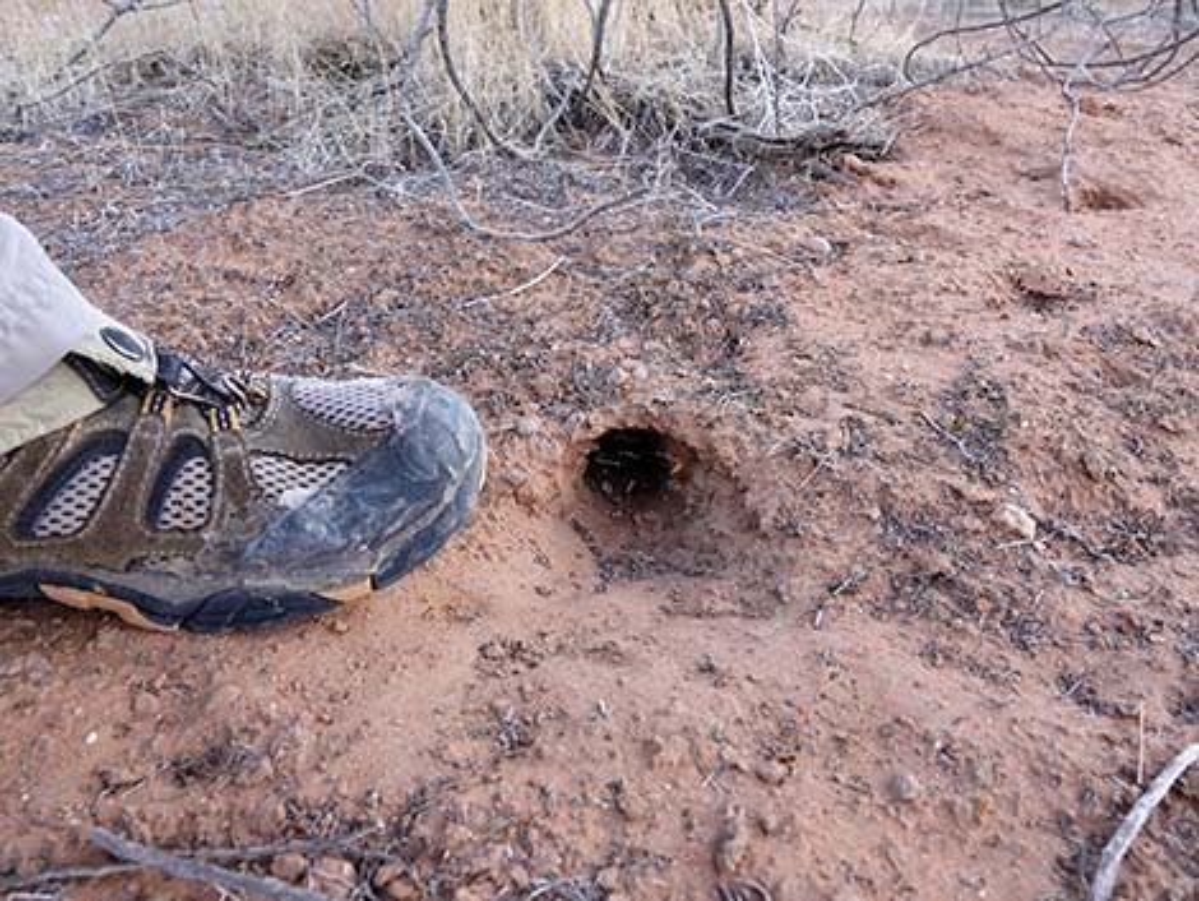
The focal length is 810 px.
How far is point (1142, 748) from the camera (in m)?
0.330
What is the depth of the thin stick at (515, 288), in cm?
57.7
